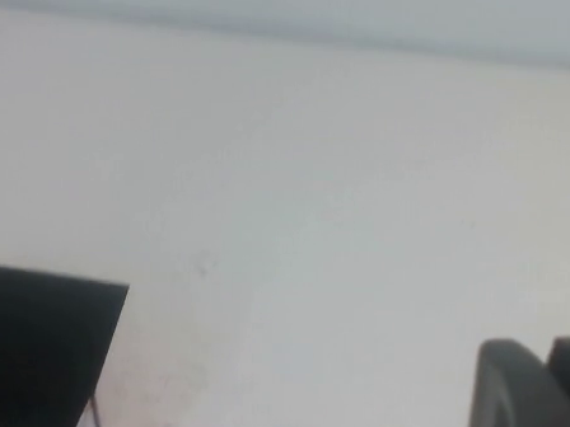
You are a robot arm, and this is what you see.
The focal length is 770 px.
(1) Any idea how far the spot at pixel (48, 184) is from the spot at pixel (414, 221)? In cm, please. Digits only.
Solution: 28.9
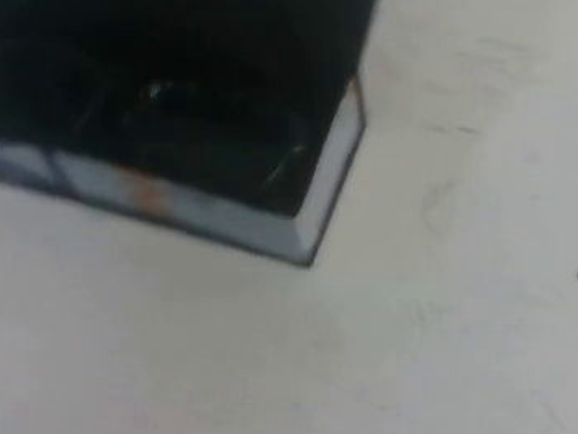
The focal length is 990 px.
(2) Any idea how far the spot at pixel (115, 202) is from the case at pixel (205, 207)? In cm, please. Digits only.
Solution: 4.7
